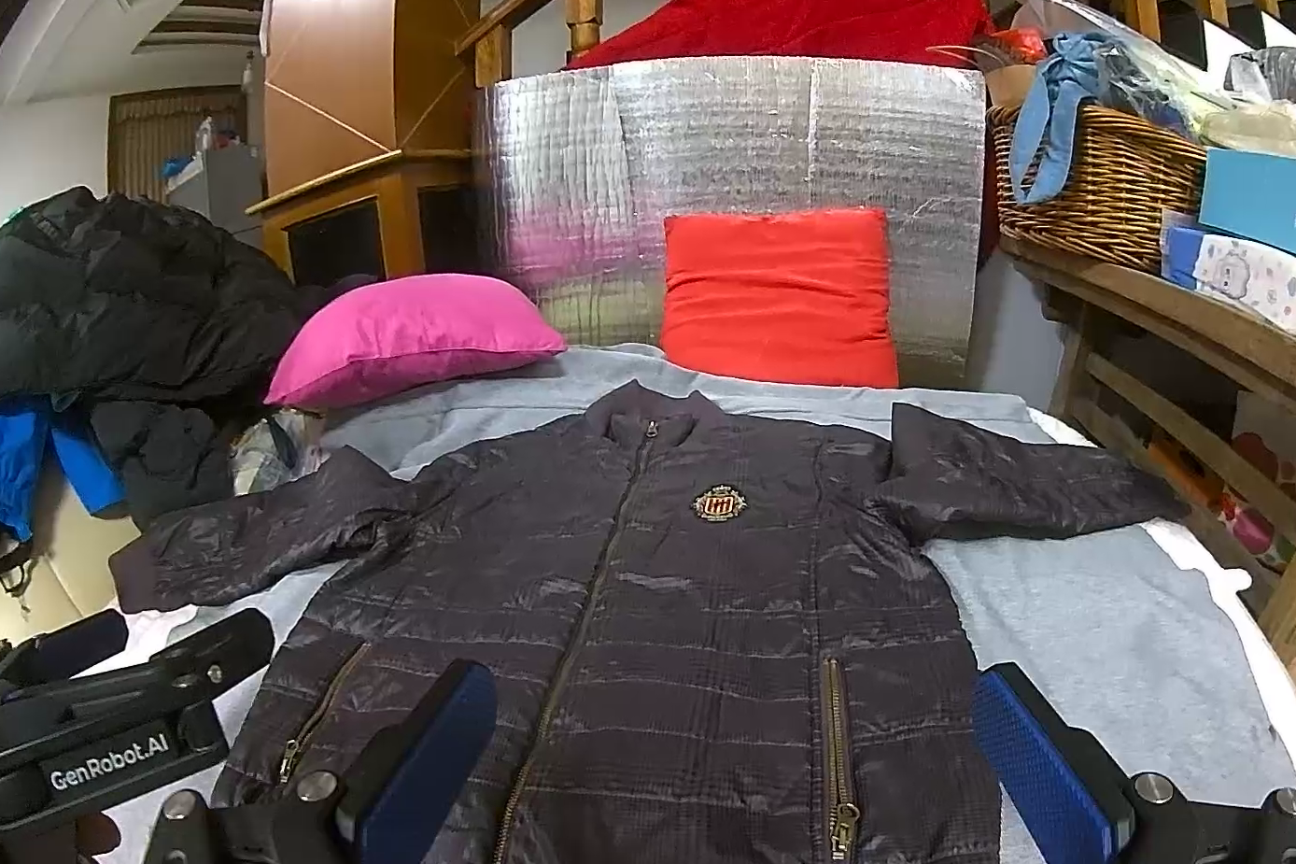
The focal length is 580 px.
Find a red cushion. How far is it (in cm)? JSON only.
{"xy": [768, 297], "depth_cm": 93.5}
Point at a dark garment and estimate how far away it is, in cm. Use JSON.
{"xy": [707, 613], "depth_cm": 39.5}
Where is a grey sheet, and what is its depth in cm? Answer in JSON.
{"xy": [1127, 643], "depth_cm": 36.2}
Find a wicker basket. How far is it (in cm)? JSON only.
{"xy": [1132, 170], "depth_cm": 52.6}
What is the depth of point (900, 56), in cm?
81.1
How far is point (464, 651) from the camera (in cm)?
36.2
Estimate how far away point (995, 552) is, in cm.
47.1
